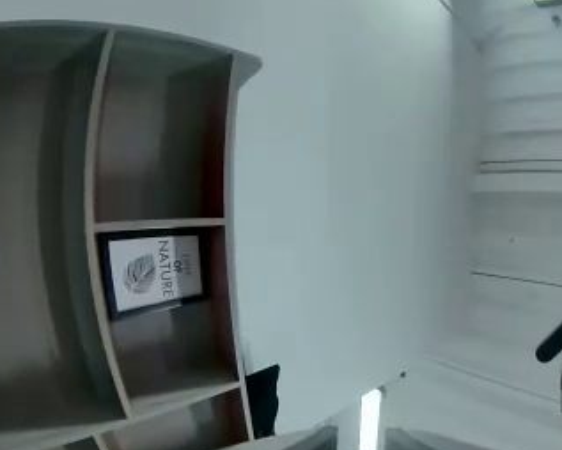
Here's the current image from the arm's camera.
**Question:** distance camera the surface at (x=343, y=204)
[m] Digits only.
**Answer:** 0.794

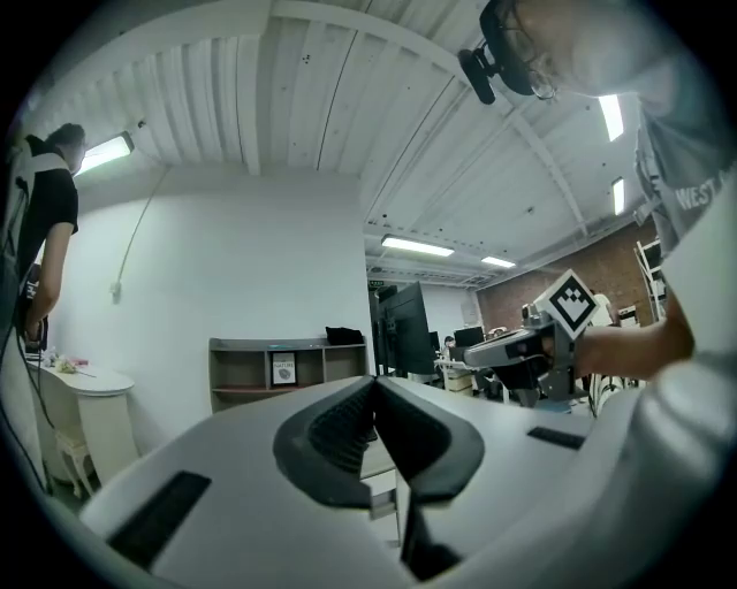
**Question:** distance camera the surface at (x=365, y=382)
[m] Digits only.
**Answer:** 0.101

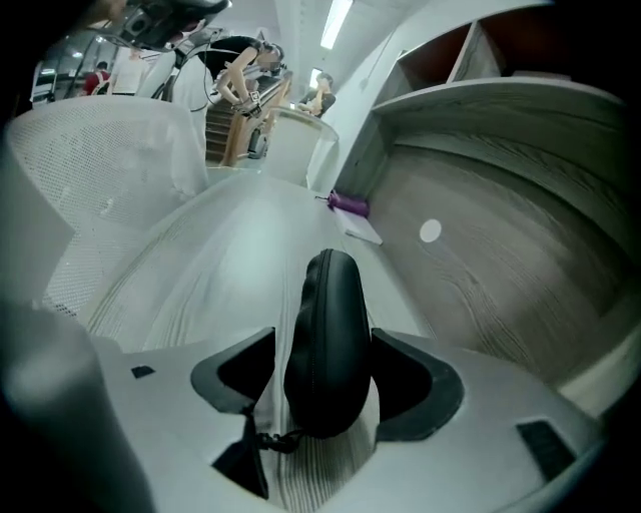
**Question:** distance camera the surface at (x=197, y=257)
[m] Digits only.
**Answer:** 0.150

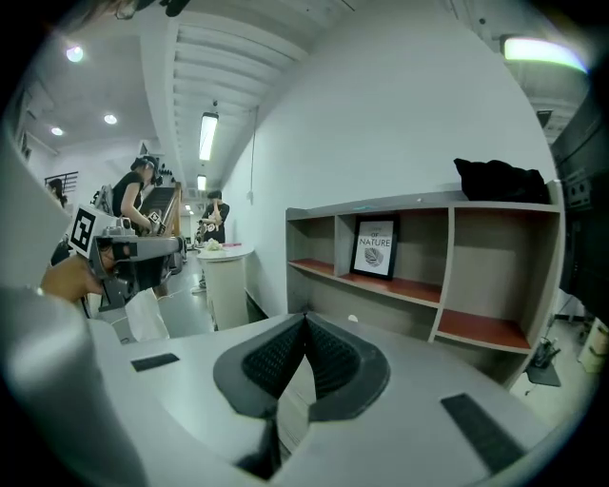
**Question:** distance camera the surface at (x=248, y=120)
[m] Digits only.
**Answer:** 1.581

